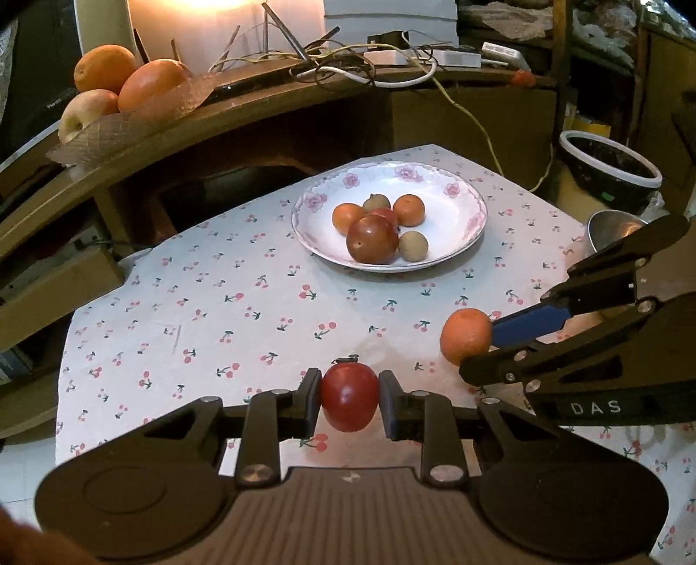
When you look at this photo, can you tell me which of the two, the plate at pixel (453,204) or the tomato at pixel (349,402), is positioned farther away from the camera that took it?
I think the plate.
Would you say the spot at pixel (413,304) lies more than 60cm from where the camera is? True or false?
false
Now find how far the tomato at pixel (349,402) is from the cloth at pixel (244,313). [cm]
roughly 15.3cm
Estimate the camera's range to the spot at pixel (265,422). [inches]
Approximately 3.2in.
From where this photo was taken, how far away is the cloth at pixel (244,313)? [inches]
Roughly 10.3in from the viewpoint.
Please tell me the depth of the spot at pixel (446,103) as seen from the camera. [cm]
Close to 41.8cm.
